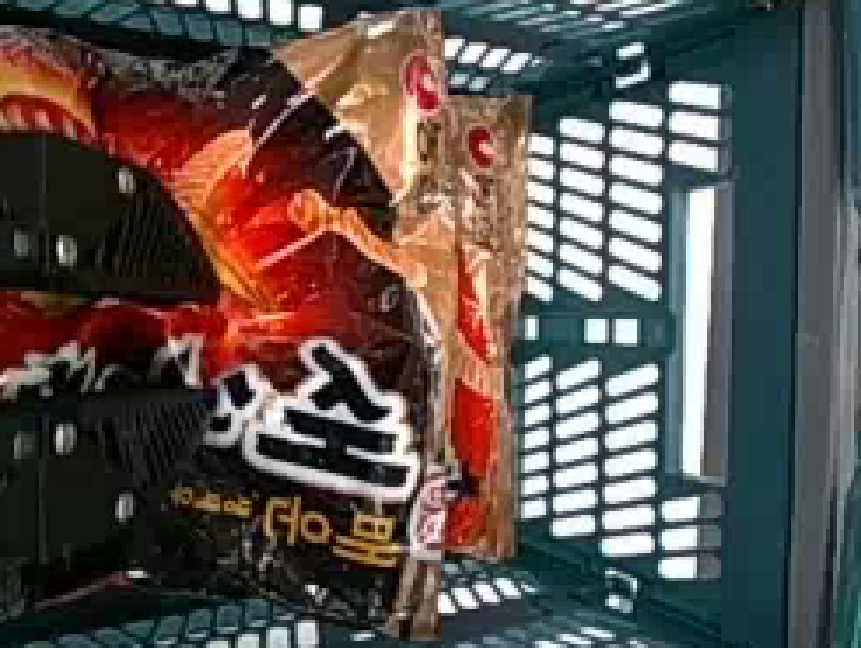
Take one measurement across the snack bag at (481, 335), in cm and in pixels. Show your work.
Physical span ≈ 16.3 cm
Endpoints: (474, 551), (490, 99)
Apparent span = √((490 − 474)² + (551 − 99)²) = 452 px
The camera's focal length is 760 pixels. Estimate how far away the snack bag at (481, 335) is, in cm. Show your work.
Distance = focal length × physical span / apparent span = 760 × 16.3 / 452 = 27.4 cm
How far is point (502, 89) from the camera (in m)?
0.28
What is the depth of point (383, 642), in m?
0.22
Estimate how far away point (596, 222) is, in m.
0.27
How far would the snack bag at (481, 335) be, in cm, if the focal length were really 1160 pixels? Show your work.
Distance = focal length × physical span / apparent span = 1160 × 16.3 / 452 = 41.8 cm
